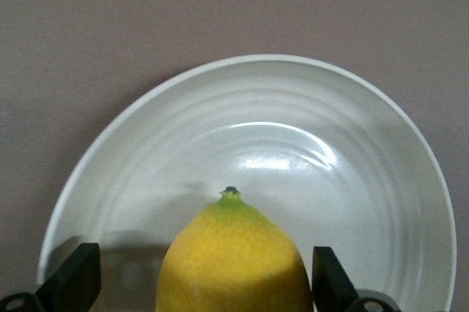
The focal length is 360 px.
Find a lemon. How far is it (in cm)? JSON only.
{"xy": [234, 281], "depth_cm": 12.4}
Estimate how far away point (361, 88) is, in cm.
16.8
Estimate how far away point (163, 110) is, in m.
0.151
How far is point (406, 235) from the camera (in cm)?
18.5
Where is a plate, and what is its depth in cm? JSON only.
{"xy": [338, 178], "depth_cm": 18.3}
